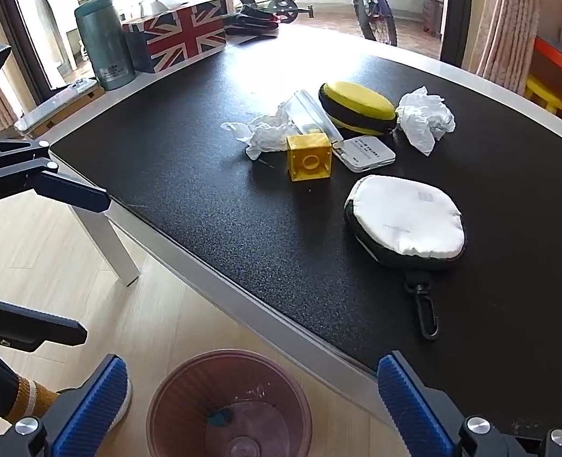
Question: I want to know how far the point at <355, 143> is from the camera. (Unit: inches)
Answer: Looks like 11.0 in.

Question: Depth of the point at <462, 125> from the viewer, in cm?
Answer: It's 32.6 cm away.

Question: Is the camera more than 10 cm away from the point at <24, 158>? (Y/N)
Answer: Y

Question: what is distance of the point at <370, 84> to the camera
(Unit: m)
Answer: I'd estimate 0.389 m.

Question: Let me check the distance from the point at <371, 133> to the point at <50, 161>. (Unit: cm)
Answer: About 26.1 cm, straight-line.

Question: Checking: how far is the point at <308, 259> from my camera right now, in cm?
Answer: The camera is 20.8 cm from the point at <308, 259>.

